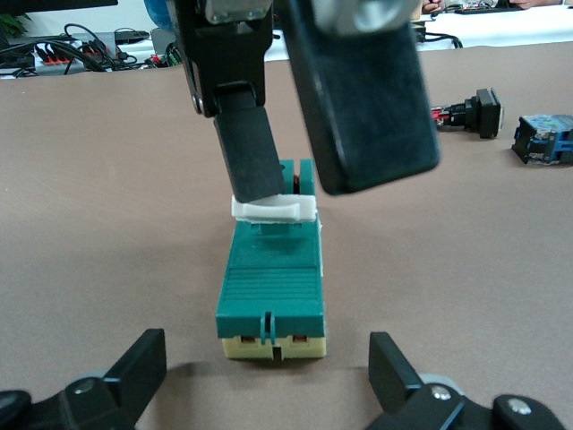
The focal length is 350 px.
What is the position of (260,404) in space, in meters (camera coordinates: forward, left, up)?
(0.134, 0.011, -0.072)

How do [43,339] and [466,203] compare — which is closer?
[43,339]

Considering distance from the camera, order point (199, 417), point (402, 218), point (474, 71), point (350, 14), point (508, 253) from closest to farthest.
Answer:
point (350, 14) < point (199, 417) < point (508, 253) < point (402, 218) < point (474, 71)

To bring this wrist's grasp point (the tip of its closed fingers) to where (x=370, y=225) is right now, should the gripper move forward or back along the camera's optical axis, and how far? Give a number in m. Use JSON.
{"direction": "forward", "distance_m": 0.060}

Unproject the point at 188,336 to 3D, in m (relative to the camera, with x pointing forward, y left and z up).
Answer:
(0.162, 0.047, -0.055)

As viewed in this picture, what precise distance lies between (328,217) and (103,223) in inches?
6.17

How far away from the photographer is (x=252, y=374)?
0.14m

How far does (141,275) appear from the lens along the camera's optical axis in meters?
0.20

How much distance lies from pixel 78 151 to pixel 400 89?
35.5 cm

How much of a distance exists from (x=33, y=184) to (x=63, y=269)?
0.14 metres

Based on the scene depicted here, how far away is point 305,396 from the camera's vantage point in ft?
0.45

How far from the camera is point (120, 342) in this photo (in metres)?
0.16

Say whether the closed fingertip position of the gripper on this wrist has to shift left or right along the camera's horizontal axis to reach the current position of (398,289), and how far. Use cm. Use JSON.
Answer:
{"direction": "right", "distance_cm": 6.7}

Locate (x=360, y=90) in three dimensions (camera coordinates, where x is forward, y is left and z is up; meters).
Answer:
(0.090, -0.019, 0.034)

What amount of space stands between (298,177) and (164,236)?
0.10 meters

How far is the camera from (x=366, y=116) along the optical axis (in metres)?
0.09

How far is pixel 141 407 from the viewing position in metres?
0.13

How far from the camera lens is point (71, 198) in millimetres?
273

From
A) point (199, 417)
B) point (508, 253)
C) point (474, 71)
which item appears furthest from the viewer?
point (474, 71)

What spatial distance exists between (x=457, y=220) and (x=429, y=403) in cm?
15.1

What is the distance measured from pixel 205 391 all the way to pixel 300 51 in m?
0.13

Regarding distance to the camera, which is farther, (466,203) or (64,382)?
(466,203)

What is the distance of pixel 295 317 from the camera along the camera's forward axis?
134 millimetres

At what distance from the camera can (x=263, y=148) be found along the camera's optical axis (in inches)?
5.97

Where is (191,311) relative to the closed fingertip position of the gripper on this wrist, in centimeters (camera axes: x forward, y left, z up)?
(1.0, 3.9, 1.6)

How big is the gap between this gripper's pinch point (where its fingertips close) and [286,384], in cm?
2.7

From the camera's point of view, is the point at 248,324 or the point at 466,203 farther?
the point at 466,203
